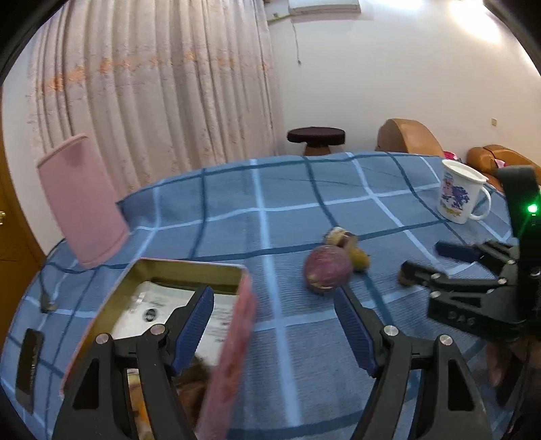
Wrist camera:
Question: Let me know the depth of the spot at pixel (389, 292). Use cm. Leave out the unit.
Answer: 19.3

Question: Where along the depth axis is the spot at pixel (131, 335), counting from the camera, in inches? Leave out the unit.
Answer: 6.7

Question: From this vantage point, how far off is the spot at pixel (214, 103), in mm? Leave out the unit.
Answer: 1286

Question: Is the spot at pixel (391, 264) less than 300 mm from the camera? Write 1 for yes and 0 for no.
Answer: 1

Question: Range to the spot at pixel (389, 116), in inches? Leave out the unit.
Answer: 74.2

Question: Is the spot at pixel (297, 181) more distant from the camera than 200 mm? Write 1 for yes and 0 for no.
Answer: 1

